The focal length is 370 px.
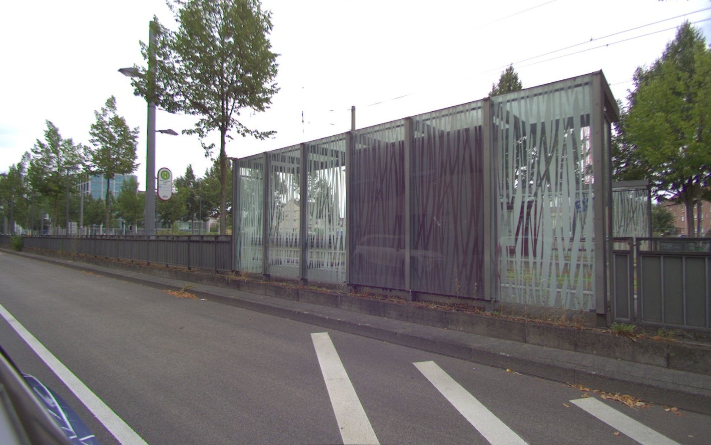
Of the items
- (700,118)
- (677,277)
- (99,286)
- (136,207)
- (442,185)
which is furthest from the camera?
(136,207)

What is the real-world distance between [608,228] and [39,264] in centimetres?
2316

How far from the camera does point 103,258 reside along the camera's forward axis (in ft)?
49.0

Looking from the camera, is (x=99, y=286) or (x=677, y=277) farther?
(x=99, y=286)

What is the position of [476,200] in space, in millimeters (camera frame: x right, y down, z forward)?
(1695, -274, 4941)

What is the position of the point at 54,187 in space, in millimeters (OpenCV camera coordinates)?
(-17431, -1943, 21834)

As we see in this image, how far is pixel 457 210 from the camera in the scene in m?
5.10

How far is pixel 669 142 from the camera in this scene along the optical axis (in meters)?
11.5

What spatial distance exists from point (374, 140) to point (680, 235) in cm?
402

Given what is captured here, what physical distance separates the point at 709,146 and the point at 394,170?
37.9 feet

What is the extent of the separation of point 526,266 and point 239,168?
6447 mm

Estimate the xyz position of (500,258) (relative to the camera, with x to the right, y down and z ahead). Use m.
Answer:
(1.89, 0.45, 4.65)

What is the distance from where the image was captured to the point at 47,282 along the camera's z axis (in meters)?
11.6

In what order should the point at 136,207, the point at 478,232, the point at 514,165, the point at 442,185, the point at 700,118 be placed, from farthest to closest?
the point at 136,207
the point at 700,118
the point at 442,185
the point at 478,232
the point at 514,165

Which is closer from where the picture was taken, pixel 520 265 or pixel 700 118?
pixel 520 265

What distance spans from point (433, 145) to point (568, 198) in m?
1.95

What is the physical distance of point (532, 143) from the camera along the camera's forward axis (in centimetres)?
432

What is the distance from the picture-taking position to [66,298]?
857 cm

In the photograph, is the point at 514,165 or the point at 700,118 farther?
the point at 700,118

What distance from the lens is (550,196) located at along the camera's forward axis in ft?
13.9

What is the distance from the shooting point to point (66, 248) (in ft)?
61.8

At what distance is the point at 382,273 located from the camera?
591 centimetres

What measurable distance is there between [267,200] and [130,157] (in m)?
11.3
